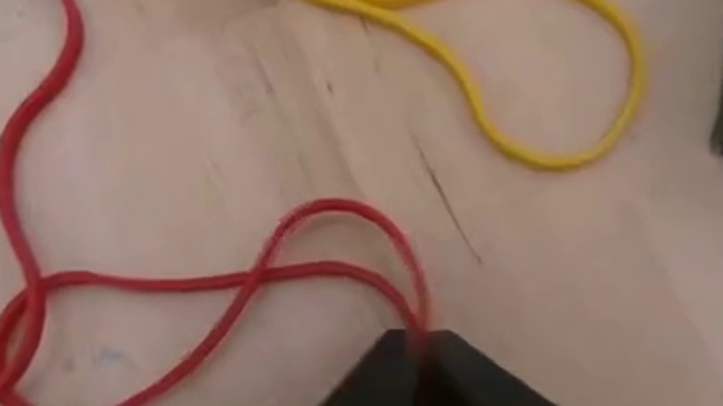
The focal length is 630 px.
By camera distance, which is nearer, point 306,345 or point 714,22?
point 306,345

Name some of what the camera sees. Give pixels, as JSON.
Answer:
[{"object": "red rubber band", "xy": [31, 310]}, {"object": "yellow rubber band", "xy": [481, 41]}]

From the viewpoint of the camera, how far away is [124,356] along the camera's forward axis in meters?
0.11

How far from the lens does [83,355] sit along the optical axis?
0.11 m

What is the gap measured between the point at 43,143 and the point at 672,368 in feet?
0.41

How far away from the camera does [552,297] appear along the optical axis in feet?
0.37

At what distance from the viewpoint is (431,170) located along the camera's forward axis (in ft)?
0.39

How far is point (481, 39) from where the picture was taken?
0.13 meters

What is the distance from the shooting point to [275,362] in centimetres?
10.9

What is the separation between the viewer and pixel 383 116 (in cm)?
12.3

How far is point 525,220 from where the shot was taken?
0.384 feet

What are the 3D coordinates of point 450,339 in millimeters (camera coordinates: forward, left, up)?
(99, -14, -22)

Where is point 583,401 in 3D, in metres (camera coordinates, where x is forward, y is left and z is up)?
(0.107, -0.039, -0.035)

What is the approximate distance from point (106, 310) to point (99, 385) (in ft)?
0.04

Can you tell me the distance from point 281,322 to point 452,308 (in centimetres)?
3.1

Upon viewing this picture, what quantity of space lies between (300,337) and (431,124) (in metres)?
0.05
